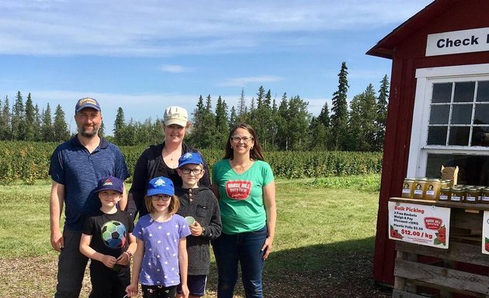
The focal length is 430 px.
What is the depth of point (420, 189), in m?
4.426
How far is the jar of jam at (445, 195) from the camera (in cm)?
421.5
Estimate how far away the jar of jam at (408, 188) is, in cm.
454.3
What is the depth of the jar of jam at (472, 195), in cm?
405.5
